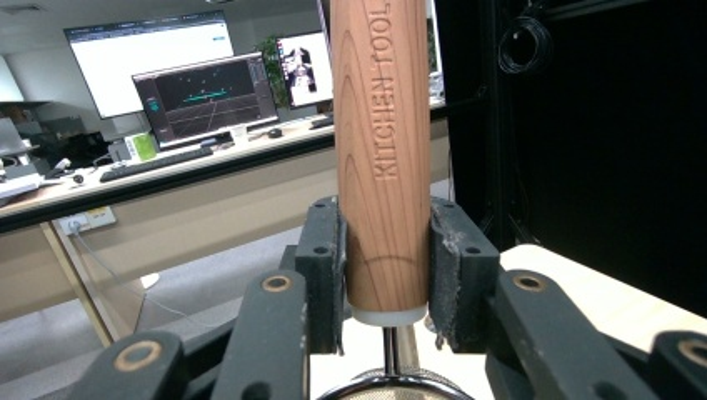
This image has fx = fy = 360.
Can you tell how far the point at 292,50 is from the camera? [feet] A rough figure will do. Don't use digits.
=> seven feet
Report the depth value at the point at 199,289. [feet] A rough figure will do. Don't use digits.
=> seven feet
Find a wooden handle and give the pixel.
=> 386,159
